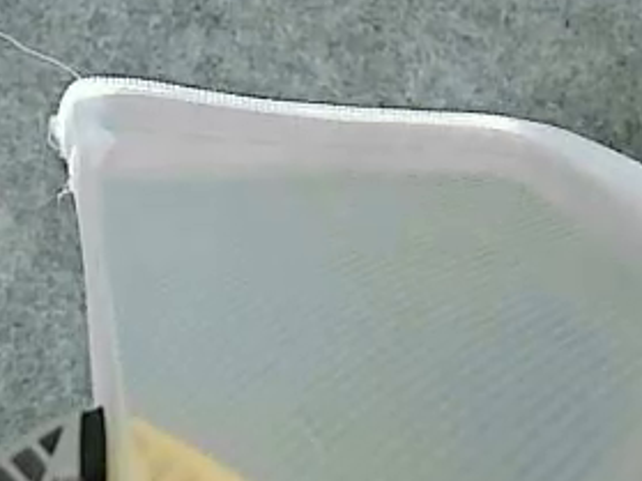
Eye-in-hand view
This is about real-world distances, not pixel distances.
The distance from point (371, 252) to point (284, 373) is 0.042 m.
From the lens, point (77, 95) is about 0.246 m away.
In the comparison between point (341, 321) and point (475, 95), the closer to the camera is point (341, 321).
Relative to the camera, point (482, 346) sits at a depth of 0.244 m.
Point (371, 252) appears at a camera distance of 0.243 m.
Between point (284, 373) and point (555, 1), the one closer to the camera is point (284, 373).
